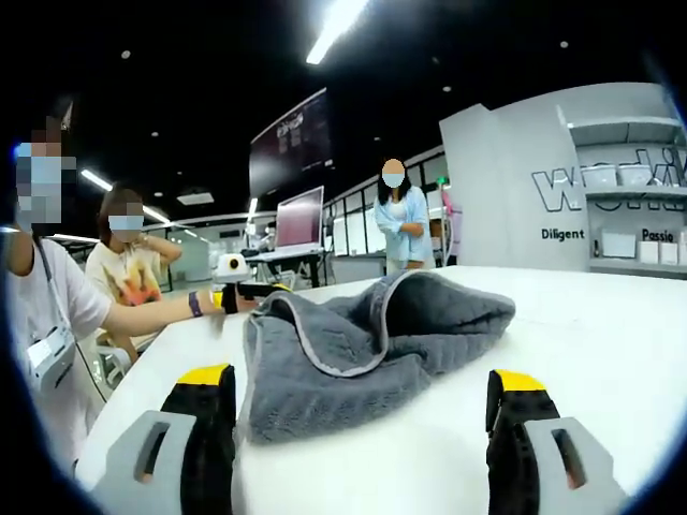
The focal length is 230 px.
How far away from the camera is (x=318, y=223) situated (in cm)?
82.3

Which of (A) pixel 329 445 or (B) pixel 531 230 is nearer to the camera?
(A) pixel 329 445

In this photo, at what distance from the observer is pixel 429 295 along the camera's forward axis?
0.689ft

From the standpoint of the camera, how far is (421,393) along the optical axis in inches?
6.75

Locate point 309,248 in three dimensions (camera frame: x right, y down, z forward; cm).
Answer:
(-17.3, -7.3, 82.1)

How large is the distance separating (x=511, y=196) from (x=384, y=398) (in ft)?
8.714

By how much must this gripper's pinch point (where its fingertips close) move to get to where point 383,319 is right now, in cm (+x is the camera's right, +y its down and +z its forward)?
(1.2, -1.1, 6.5)

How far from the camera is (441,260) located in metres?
2.735

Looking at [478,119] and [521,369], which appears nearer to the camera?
[521,369]

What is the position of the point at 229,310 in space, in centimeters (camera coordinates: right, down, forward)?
(-29.8, 9.9, 46.5)

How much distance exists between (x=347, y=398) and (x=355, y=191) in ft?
18.673

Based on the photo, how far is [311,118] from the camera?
71.2 centimetres

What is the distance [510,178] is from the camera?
77.34 inches

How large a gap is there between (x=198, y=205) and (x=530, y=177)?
6.557 meters

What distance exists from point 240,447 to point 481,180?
2.853 meters

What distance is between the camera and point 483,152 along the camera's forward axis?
212.0cm

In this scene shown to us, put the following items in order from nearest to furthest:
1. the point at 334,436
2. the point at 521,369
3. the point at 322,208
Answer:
the point at 334,436
the point at 521,369
the point at 322,208

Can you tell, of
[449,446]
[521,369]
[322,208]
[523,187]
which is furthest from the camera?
[523,187]

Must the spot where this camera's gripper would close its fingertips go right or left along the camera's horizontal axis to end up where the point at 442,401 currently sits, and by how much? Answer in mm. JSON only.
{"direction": "right", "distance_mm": 59}

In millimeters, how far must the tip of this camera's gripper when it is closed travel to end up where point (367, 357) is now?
75

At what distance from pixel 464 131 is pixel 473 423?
3.041m

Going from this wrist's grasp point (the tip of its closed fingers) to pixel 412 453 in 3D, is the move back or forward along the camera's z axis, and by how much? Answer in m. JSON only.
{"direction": "back", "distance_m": 0.022}

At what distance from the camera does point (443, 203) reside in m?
2.523

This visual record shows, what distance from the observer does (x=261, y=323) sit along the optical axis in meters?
0.329

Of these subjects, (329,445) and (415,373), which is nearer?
(329,445)

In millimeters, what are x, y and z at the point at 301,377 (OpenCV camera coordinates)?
(-47, 91, 171)

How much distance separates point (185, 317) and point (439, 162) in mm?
3921
